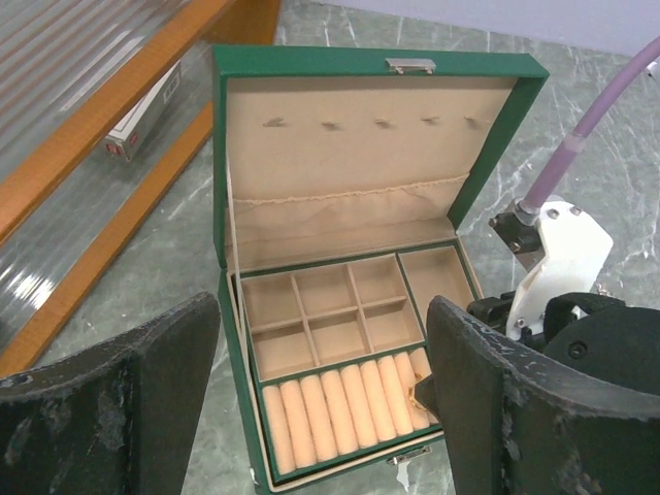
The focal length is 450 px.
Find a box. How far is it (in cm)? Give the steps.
Position in the image: (364, 134)
Opposite edges: (374, 461), (380, 49)
Size in pixels = √((380 − 374)² + (461 − 49)²) = 412 px
Real size ≈ 28.4 cm
Distance from the camera = focal length × real size / size in pixels = 450 × 28.4 / 412 = 31.0 cm
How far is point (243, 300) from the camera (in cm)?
35.6
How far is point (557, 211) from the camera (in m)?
0.235
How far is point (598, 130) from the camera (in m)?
0.675
